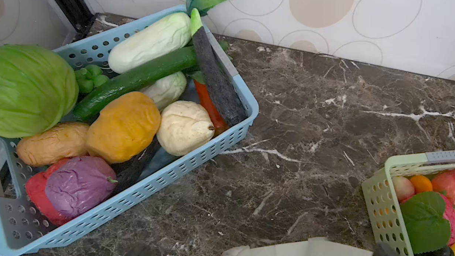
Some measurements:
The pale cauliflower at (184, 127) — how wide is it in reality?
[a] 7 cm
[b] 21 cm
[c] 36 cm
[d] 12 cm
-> a
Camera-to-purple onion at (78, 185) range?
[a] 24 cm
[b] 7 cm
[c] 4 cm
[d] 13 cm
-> a
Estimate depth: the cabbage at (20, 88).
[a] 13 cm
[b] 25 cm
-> b
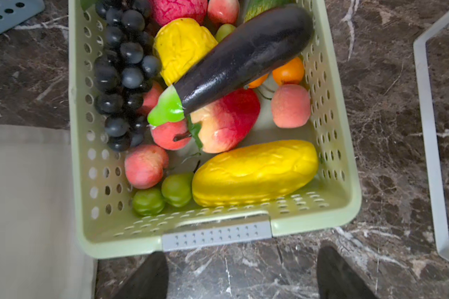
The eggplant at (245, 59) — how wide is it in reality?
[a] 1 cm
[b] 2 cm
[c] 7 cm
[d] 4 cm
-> d
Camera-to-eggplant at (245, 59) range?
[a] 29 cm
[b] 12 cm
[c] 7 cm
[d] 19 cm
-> d
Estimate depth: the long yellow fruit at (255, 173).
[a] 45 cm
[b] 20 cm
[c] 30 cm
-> b
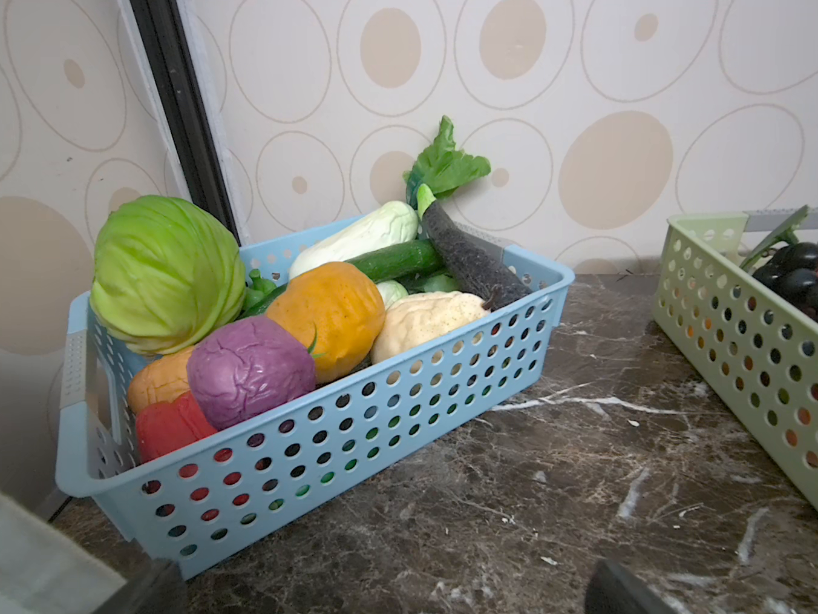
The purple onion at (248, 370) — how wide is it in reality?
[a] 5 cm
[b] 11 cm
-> a
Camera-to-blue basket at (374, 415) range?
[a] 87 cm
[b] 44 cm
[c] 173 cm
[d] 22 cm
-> d
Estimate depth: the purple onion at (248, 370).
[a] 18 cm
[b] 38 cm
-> a
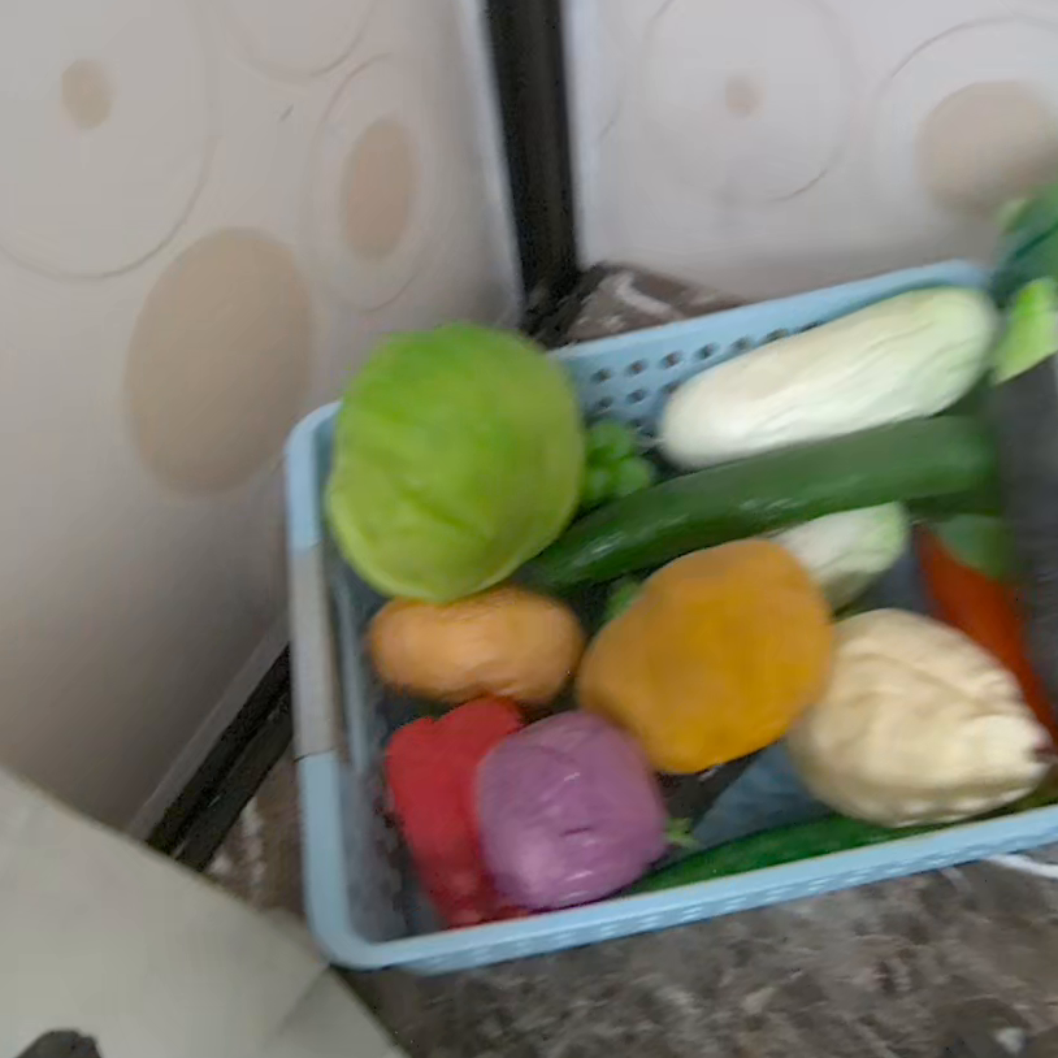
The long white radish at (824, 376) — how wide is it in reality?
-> 4 cm.
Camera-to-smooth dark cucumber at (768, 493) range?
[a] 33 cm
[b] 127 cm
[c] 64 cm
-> a
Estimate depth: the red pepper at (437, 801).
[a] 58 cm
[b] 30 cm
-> b
